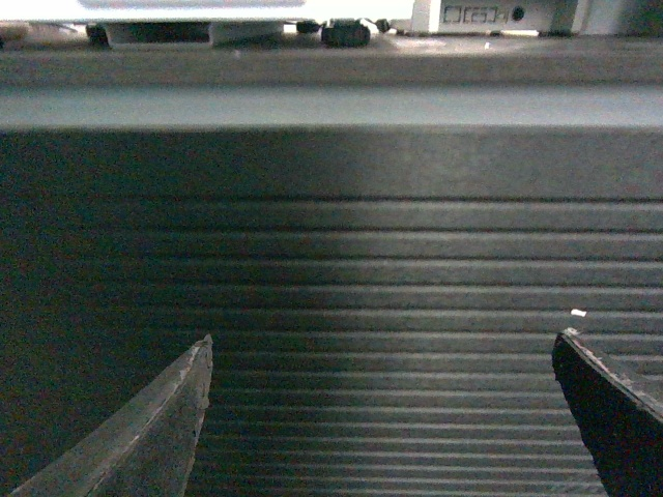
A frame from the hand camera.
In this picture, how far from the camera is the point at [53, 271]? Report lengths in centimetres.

30.7

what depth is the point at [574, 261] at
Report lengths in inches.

11.4

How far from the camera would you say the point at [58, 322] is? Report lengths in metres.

0.330

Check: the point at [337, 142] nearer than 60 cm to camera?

yes

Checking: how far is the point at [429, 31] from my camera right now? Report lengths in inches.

12.5

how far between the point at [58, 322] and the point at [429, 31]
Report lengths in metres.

0.371

